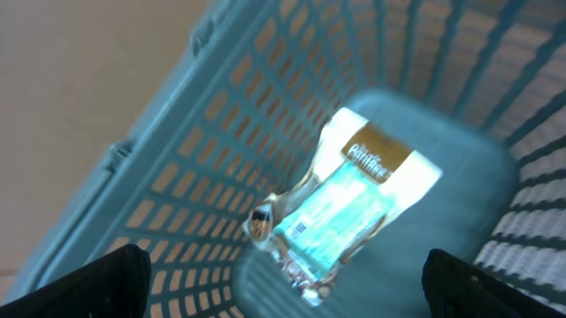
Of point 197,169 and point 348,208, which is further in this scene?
point 348,208

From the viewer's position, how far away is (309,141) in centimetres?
38.7

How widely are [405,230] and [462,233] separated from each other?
2.43 inches

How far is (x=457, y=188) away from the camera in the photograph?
0.344m

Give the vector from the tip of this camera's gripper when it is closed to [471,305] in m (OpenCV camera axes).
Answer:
(0.048, 0.003, -0.023)

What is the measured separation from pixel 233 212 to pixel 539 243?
0.283 m

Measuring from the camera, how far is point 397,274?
13.37 inches

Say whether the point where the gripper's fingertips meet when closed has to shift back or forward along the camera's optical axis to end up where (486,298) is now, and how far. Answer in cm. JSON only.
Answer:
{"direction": "back", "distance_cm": 2.9}

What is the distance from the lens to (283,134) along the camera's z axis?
1.074ft

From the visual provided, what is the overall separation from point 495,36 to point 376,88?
168mm

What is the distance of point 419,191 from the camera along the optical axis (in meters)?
0.354

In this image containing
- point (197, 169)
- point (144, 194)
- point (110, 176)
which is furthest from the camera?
point (197, 169)

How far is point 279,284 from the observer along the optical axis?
38.0 cm

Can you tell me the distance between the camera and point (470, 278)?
7.2 centimetres

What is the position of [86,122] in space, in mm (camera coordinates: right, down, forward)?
(-216, -41, 311)

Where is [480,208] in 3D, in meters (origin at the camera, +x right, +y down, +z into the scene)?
(0.228, 0.057, 0.330)

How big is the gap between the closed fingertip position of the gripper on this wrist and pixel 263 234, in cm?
28.0

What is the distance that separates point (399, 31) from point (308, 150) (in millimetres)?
176

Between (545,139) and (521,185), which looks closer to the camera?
(545,139)

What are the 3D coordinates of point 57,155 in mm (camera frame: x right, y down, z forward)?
(-242, -5, 304)

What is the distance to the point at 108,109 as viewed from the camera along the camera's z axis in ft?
1.062

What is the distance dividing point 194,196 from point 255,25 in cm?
15.4

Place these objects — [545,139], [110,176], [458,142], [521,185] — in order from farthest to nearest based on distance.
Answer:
[458,142] > [521,185] > [545,139] > [110,176]

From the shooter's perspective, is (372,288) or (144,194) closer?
(144,194)

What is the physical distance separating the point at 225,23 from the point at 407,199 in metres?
0.287

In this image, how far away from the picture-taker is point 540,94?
0.829 feet

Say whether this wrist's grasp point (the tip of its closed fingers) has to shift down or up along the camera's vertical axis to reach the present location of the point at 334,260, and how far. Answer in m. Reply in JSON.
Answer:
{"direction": "down", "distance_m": 0.079}
